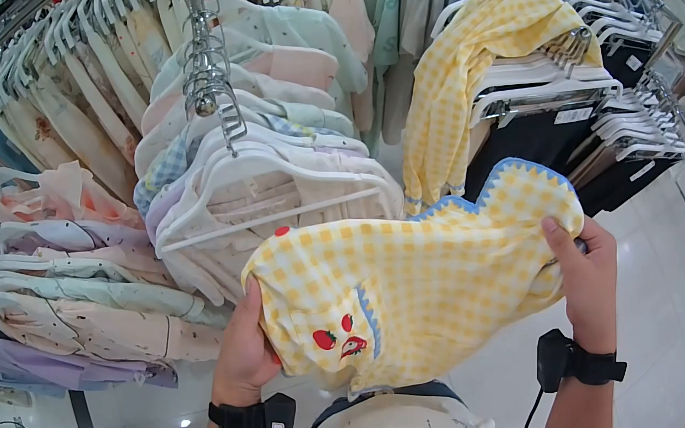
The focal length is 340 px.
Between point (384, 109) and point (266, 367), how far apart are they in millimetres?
852

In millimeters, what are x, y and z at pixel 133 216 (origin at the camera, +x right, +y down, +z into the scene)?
(-470, -5, 648)

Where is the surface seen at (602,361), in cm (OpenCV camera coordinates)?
(25.8, 14.3, 23.5)

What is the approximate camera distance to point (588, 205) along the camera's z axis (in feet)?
2.66

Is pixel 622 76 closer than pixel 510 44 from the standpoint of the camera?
No

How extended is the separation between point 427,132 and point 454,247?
0.23 meters

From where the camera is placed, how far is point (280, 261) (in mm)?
309

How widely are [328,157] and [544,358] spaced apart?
1.187 feet

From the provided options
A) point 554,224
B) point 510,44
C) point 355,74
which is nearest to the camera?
point 554,224

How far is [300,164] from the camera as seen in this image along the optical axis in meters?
0.42

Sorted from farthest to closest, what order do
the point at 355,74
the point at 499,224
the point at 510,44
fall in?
1. the point at 355,74
2. the point at 510,44
3. the point at 499,224

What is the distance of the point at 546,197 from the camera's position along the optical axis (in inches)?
11.20

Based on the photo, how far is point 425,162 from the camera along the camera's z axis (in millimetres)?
552

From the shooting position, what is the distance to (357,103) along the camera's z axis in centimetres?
89.9

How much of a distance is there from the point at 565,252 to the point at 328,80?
49.0cm

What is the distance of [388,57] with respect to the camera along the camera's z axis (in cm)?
75.4

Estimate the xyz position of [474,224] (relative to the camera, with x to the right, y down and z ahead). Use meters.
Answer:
(0.139, 0.010, 0.337)

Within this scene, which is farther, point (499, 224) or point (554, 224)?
point (499, 224)

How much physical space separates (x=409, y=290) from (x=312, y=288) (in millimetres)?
135

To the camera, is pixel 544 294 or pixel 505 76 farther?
pixel 505 76

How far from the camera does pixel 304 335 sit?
0.31 metres

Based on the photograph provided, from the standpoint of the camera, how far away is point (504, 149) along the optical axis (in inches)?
22.15

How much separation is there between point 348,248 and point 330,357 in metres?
0.11
